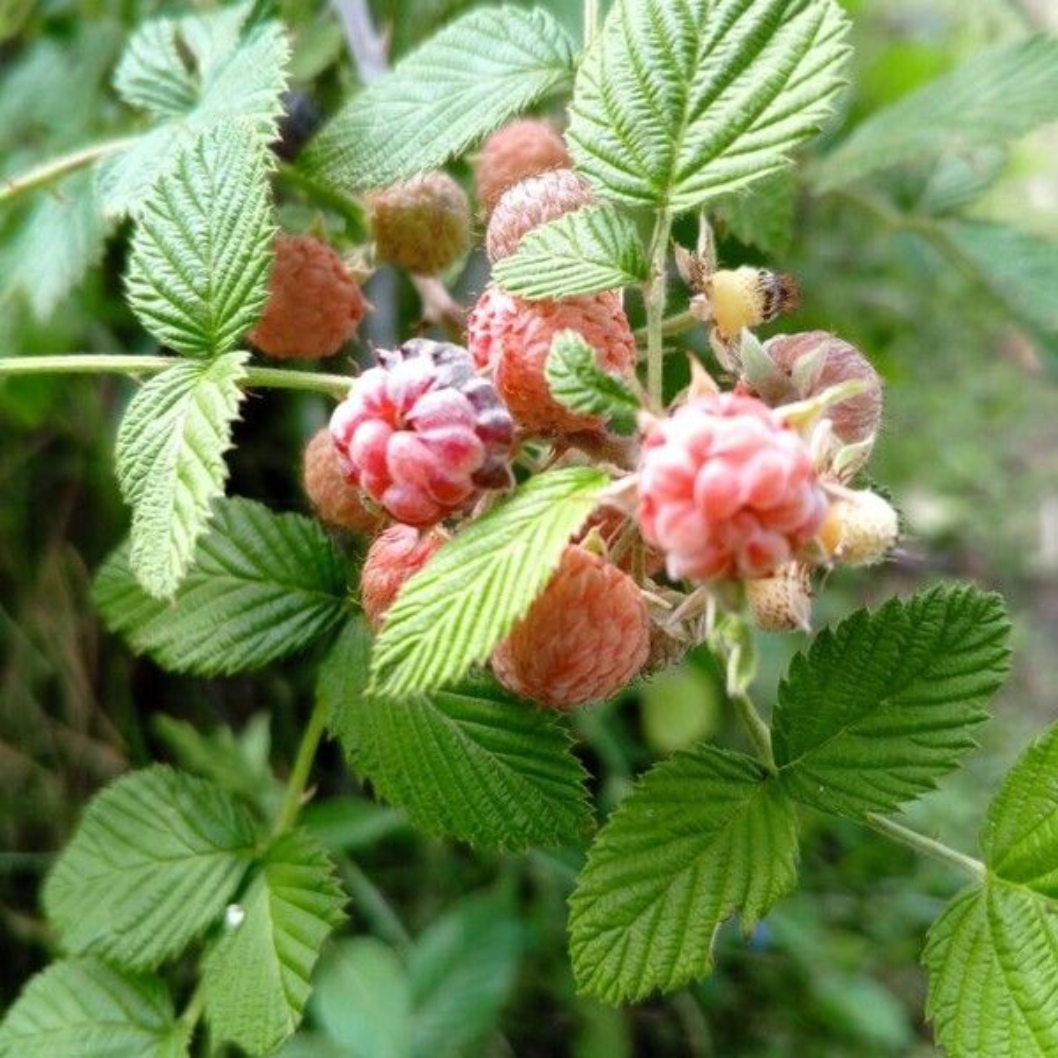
> Can the hand, opened 30 mm, get around the serrated green leaf near (455, 753)? Return JSON.
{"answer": true}
> which of the pink raspberry near (727, 489) and the green stem near (656, 305) does the camera see from farther away
Return JSON.
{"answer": "green stem"}
> Please work out how wide the pink raspberry near (727, 489) is. (Unit: millimetres) Return JSON.
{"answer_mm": 13}
